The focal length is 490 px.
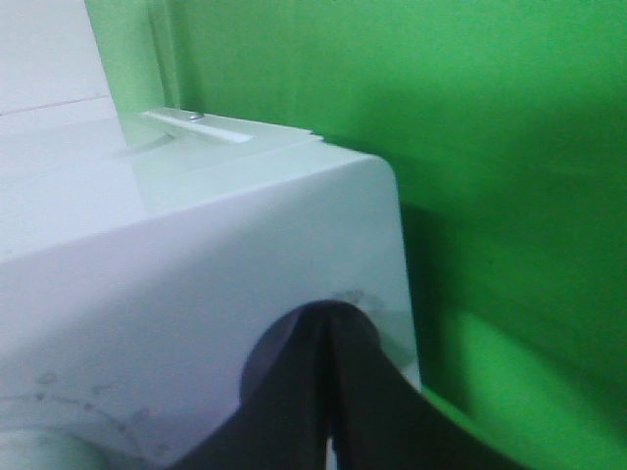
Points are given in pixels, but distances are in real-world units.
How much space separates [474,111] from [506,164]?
0.014 meters

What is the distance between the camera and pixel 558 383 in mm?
98

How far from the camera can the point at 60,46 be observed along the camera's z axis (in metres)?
0.677

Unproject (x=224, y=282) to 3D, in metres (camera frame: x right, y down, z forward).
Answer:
(-0.018, 0.013, 0.096)

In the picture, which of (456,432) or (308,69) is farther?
(308,69)

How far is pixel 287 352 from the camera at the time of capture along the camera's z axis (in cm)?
9.2

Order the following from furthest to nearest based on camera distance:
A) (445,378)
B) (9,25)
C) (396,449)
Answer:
(9,25)
(445,378)
(396,449)

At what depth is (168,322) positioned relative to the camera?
0.303 feet

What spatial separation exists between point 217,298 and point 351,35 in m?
0.080

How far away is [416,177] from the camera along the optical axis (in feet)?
0.403

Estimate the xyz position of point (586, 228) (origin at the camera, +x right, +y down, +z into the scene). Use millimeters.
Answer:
(47, 2, 85)

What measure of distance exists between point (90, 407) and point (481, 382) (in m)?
0.086

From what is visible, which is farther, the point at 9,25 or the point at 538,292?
the point at 9,25

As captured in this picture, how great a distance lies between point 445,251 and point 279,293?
4.4cm

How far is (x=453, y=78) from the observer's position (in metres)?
0.106

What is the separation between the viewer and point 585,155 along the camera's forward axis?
8.3 cm

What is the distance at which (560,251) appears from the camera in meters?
0.091

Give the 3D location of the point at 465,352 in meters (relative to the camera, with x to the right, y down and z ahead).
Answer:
(0.038, 0.034, 0.122)

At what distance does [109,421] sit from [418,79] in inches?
3.79

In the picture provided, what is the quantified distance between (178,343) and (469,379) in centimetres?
7.3

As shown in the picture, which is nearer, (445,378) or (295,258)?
(295,258)

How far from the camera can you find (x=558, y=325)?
95mm

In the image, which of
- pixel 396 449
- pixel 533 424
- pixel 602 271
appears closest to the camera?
pixel 396 449
